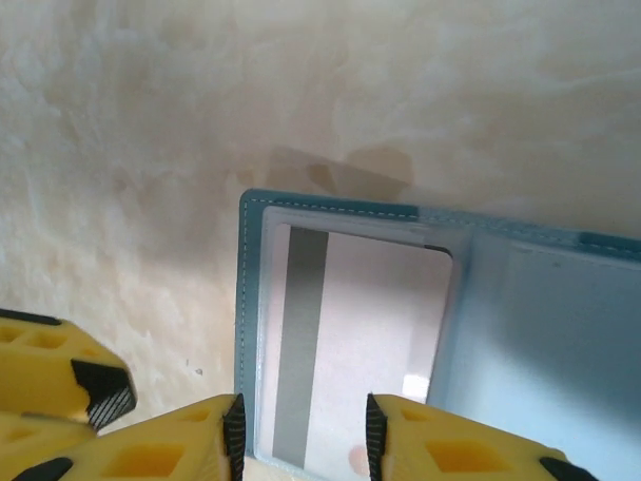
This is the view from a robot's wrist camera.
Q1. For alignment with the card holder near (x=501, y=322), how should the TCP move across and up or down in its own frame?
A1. right by 0.05 m, then up by 0.01 m

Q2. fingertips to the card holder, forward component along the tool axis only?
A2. 0.02 m

